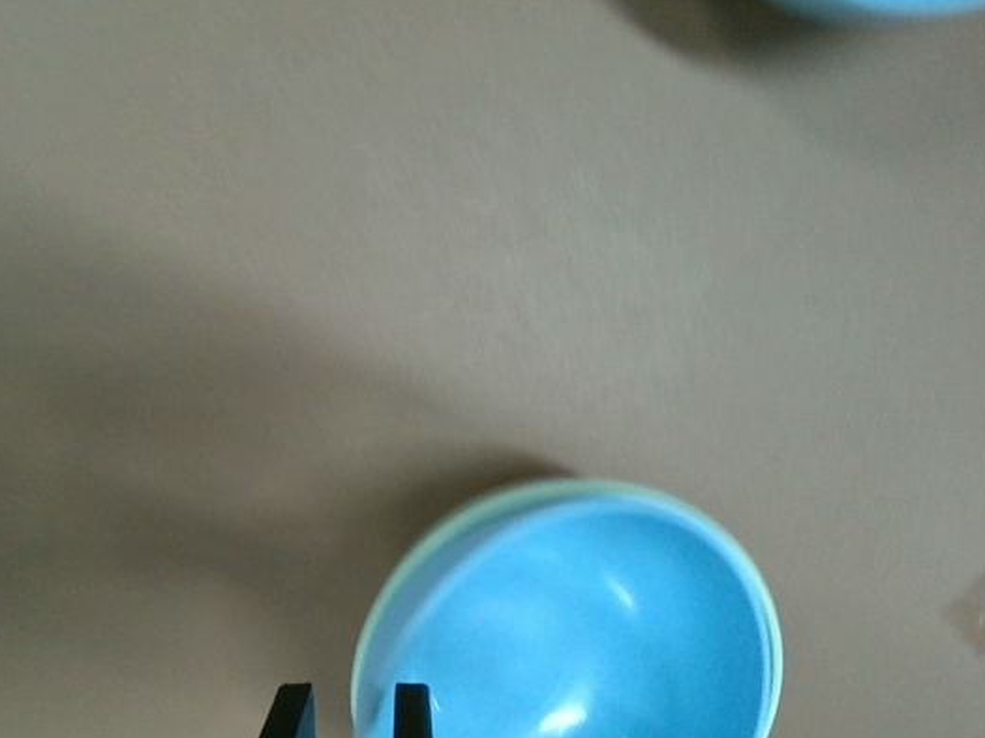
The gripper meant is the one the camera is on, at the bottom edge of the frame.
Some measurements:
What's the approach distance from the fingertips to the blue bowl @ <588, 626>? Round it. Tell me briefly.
Roughly 9 cm.

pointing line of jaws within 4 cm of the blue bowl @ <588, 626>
No.

